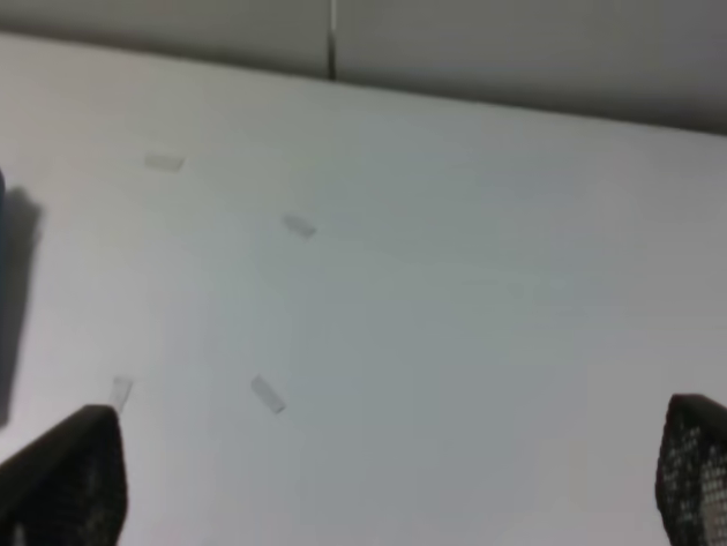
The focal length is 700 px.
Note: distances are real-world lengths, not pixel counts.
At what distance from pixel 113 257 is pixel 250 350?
12.6 cm

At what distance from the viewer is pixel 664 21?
56.2 cm

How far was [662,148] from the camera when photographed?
1.914 feet

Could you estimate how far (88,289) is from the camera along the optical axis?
50.8 centimetres

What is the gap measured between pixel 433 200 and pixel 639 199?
0.540 feet

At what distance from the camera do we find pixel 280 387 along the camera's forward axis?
483 millimetres

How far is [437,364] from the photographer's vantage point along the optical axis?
1.624 feet

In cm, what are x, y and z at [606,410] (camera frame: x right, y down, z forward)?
(16.7, 9.4, 48.5)

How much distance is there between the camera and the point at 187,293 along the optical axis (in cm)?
51.0

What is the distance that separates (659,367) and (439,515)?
190 mm

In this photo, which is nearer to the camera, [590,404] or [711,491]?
[711,491]

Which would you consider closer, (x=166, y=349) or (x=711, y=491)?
(x=711, y=491)

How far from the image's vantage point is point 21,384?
477mm

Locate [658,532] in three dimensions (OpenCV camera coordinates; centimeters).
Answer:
(18.8, 16.5, 45.1)

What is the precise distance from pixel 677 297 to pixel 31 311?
0.467 m

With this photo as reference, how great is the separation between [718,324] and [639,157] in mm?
150

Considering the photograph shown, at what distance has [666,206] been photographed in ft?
1.835

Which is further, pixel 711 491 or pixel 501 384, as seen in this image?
pixel 501 384

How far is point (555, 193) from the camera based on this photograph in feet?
1.838

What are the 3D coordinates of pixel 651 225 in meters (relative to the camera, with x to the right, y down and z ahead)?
(0.225, -0.037, 0.551)

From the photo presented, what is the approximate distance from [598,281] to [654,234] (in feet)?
0.211
